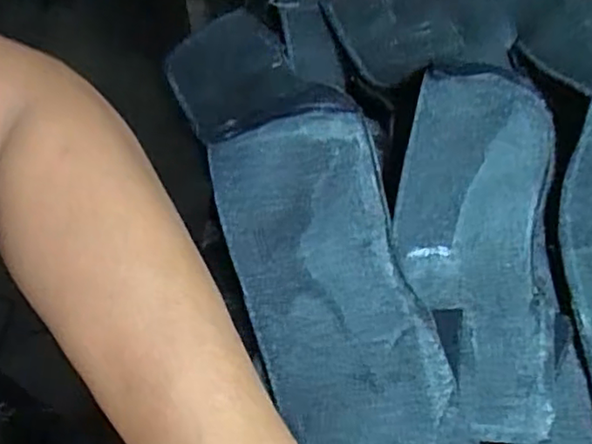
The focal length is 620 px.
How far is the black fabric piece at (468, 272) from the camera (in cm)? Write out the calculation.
Opposite edges: (473, 70), (480, 443)
Actual size ≈ 19.9 cm
Apparent size = √((480 − 473)² + (443 − 70)²) = 373 px
Distance = focal length × actual size / apparent size = 620 × 19.9 / 373 = 33.1 cm
